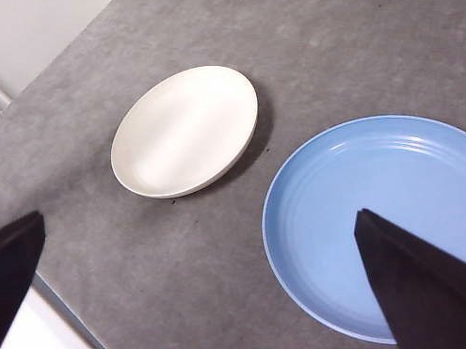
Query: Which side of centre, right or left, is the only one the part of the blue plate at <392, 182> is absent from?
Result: left
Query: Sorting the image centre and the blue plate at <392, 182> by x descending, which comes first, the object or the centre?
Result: the object
